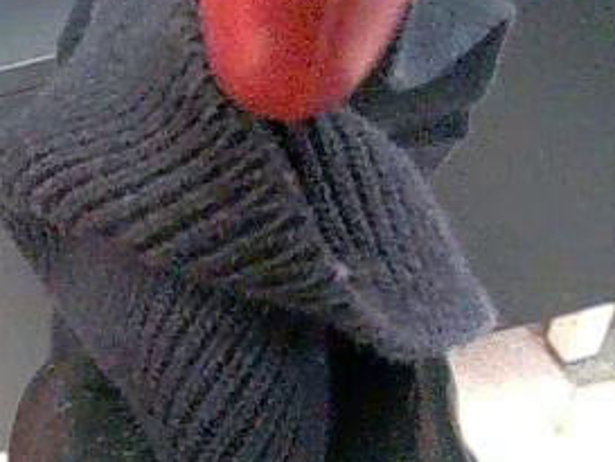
From where the picture was taken, point (3, 197) is about 6.9 cm away.
The camera's distance to point (248, 431) comes out to 6.3 cm.
Point (264, 458) lies at roughly 6.3 cm from the camera.
Point (262, 127) and the dark knitted garment located at (260, 352) sit about 1.5 cm from each other.
The depth of the dark knitted garment located at (260, 352) is 6.3 cm.
The camera sees point (97, 325) at a depth of 6.6 cm.
